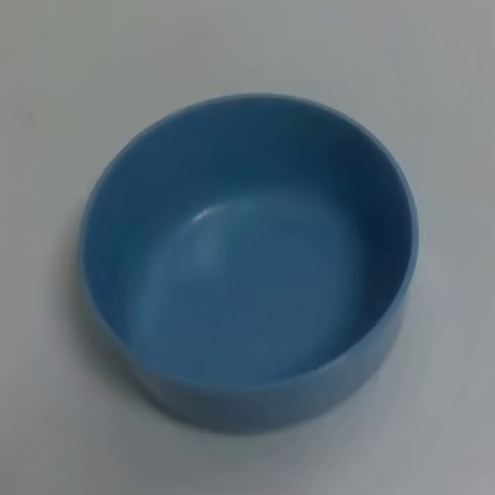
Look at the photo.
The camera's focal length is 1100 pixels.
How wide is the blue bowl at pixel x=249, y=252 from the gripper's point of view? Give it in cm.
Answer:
I'd estimate 11 cm.
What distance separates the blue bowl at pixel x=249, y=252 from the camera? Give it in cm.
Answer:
The blue bowl at pixel x=249, y=252 sits about 41 cm away.
